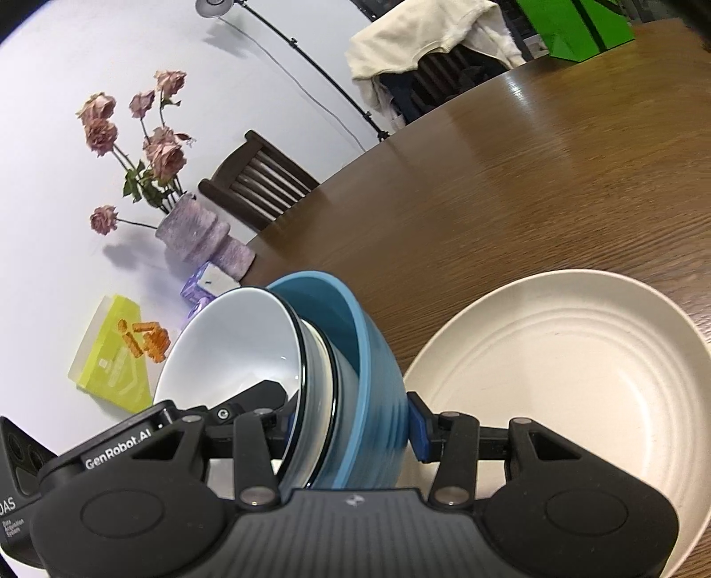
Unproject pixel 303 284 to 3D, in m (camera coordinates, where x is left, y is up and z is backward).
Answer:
(0.025, 0.017, -0.153)

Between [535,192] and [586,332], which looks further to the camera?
[535,192]

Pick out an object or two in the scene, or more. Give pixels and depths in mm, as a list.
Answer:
- cream plate (569, 378): 162 mm

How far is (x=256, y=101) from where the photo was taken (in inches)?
49.01

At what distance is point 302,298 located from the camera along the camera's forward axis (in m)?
0.161

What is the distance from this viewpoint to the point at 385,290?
0.357 meters

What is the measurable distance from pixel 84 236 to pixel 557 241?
889 mm

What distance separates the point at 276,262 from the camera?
0.653 meters

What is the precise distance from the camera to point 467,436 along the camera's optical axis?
0.083 metres

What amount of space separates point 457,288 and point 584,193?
15.6 centimetres

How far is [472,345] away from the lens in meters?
0.209

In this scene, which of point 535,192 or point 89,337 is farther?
point 89,337

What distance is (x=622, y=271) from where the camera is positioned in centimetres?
17.9

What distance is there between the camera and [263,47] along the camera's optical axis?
1.199 metres

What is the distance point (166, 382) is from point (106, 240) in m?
0.722

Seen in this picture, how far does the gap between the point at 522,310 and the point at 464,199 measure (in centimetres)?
20.4

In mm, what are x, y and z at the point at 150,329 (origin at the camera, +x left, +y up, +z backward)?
(435, -16, -602)

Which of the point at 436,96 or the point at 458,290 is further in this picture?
the point at 436,96
